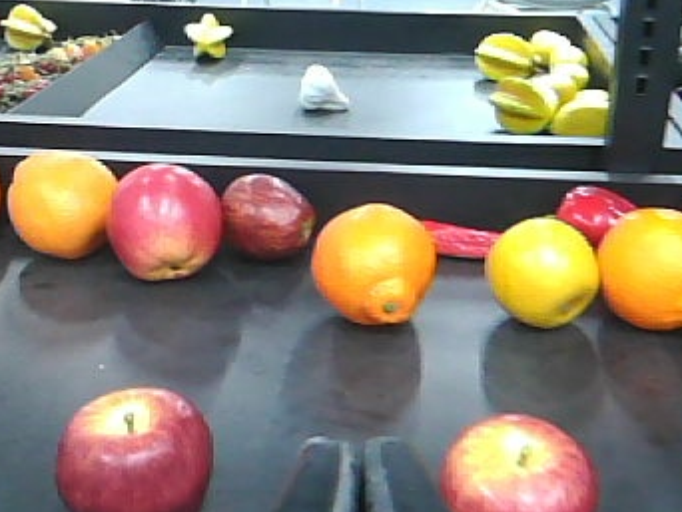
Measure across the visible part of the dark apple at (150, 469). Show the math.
True size ≈ 7.7 cm
Edges: (56, 469), (212, 469)
Apparent size = 212 - 56 = 156 px
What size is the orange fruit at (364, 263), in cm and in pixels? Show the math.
True size ≈ 9.4 cm
Edges: (312, 263), (435, 263)
Apparent size = 435 - 312 = 123 px
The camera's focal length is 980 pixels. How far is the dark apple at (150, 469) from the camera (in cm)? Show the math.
Depth = focal length · true size / apparent size = 980 · 7.7 / 156 = 48.4 cm
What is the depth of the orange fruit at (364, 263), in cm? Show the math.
Depth = focal length · true size / apparent size = 980 · 9.4 / 123 = 74.9 cm
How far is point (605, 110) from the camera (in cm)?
116.1
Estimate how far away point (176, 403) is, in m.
0.521
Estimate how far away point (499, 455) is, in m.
0.483
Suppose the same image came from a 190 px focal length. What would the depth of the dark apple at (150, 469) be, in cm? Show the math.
Depth = focal length · true size / apparent size = 190 · 7.7 / 156 = 9.4 cm
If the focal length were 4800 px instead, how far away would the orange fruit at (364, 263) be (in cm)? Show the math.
Depth = focal length · true size / apparent size = 4800 · 9.4 / 123 = 366.8 cm
